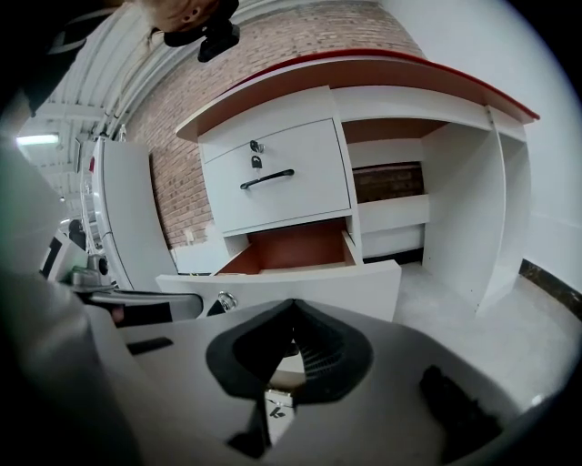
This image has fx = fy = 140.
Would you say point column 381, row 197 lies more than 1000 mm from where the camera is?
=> No
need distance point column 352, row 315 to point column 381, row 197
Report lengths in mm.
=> Close to 849 mm.
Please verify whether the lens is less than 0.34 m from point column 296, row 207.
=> Yes
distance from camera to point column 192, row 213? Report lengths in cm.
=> Its depth is about 101.5 cm.
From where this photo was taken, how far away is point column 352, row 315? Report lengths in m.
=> 0.074 m.
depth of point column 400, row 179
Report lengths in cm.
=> Estimated at 66.9 cm.
